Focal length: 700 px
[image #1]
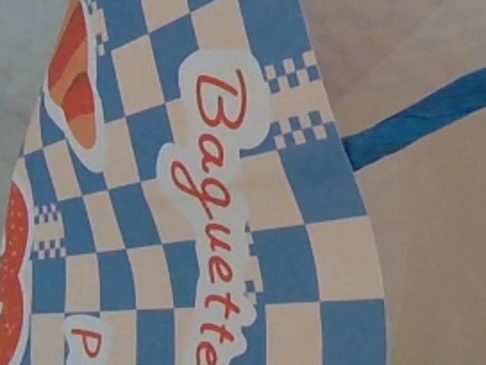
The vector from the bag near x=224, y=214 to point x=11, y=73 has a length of 10.1 in.
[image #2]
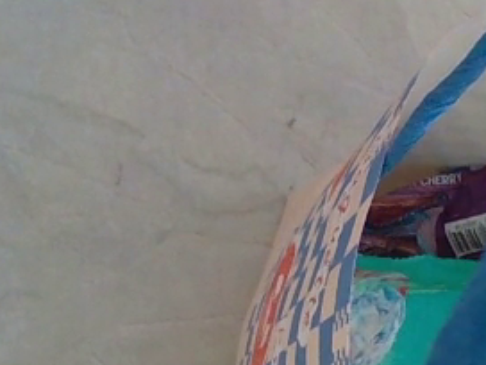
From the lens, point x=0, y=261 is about 14.8 in away.
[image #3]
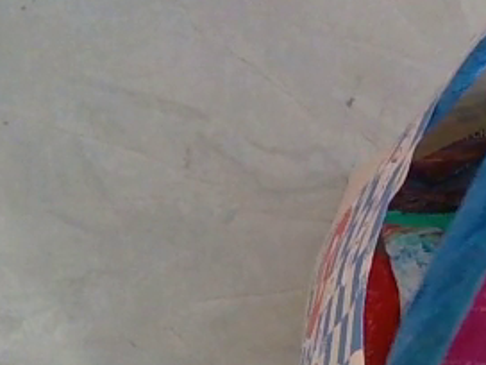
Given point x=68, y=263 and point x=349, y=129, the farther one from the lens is point x=349, y=129.
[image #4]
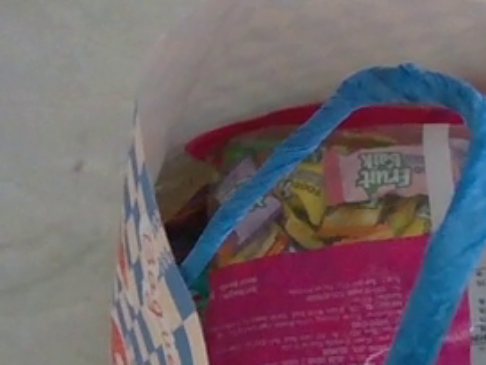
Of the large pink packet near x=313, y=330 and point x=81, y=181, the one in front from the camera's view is the large pink packet near x=313, y=330.
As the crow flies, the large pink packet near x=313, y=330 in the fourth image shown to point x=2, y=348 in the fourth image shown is 9.6 in.
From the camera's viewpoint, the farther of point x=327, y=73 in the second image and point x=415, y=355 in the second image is point x=327, y=73 in the second image.
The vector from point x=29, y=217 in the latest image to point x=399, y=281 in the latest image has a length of 11.0 in.
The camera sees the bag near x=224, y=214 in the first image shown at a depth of 4.7 in.
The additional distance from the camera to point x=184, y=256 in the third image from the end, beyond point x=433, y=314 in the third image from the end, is 5.9 in.
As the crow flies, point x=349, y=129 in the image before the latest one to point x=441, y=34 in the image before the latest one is 4.4 in.
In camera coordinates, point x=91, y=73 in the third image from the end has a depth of 16.7 in.
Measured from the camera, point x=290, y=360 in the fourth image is 9.1 in away.
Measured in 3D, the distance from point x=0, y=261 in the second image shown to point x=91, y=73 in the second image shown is 4.7 in.
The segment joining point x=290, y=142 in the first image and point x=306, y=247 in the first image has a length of 0.6 in.
